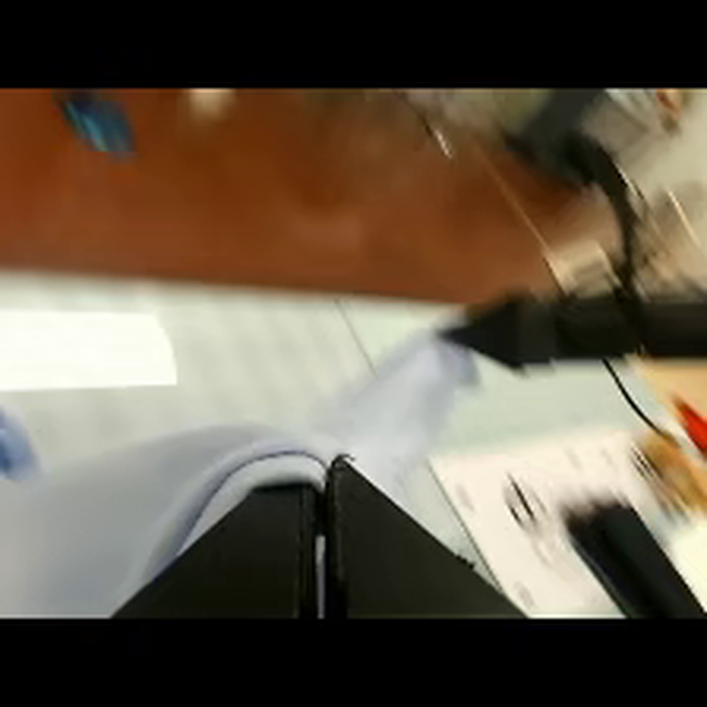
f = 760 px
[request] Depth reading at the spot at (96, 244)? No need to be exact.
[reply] 33 in
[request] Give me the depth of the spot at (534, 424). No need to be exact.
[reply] 53 in
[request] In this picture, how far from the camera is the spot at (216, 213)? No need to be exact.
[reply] 40 in
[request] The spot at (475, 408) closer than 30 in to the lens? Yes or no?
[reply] no
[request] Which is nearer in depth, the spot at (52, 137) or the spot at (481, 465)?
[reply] the spot at (52, 137)
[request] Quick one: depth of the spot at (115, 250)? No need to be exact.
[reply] 34 in
